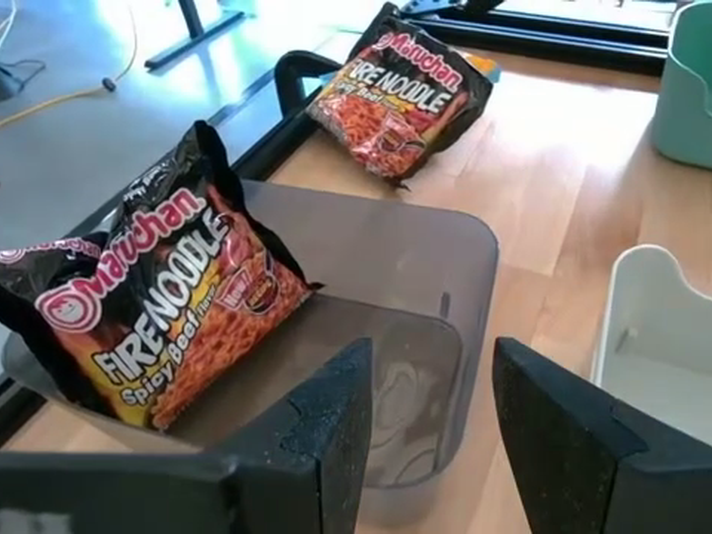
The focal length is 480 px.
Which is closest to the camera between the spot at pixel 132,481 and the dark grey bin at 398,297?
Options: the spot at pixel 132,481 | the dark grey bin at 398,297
the spot at pixel 132,481
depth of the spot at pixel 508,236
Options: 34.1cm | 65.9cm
34.1cm
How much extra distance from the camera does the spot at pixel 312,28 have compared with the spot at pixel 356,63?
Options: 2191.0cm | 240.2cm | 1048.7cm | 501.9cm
240.2cm
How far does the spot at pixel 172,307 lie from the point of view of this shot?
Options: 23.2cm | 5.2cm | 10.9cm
23.2cm
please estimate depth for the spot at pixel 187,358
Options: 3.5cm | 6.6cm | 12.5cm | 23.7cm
23.7cm
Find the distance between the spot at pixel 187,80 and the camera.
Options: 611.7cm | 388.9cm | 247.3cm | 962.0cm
247.3cm
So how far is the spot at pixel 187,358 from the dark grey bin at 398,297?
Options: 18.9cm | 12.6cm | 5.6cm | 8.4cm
12.6cm
